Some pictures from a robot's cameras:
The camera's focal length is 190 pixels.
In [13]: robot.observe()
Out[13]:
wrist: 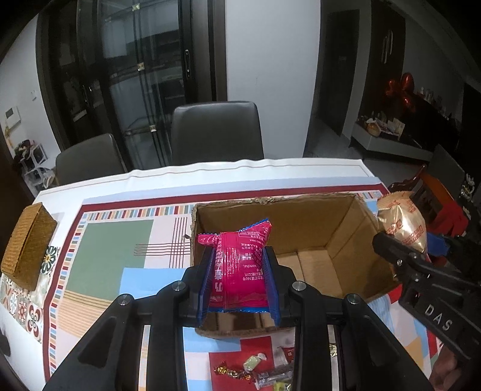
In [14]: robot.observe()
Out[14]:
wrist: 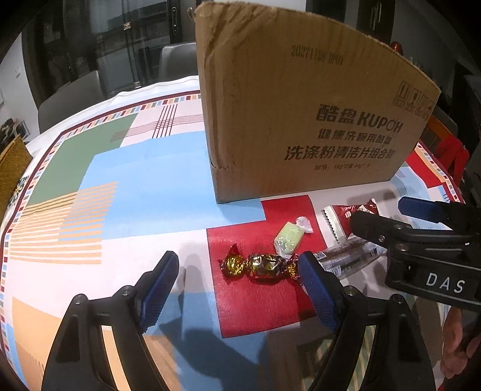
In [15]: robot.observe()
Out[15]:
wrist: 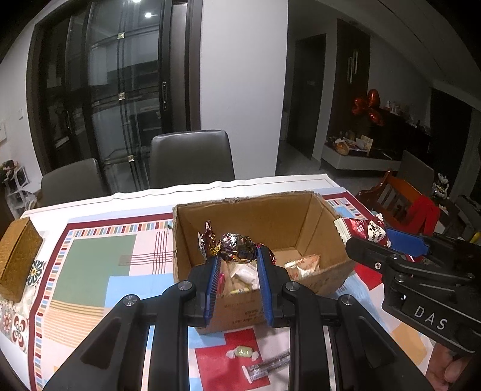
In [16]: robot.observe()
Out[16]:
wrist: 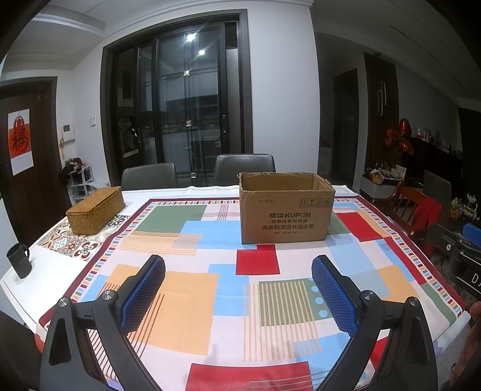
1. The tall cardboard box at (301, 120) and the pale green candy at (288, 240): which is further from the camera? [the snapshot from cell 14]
The pale green candy.
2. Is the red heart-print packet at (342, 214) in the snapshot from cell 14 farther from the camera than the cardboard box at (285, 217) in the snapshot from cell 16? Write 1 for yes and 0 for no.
0
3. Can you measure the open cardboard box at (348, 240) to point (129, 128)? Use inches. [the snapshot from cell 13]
62.2 in.
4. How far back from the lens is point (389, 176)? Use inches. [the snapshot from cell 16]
75.2 in.
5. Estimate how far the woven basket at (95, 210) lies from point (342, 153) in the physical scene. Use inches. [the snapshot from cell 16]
142.8 in.
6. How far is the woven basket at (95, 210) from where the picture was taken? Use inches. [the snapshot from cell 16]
20.2 in.
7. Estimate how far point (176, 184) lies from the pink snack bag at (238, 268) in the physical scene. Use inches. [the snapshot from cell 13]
16.9 in.
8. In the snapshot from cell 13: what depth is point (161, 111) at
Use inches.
45.6 in.
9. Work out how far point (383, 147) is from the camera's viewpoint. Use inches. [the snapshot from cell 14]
5.1 in.
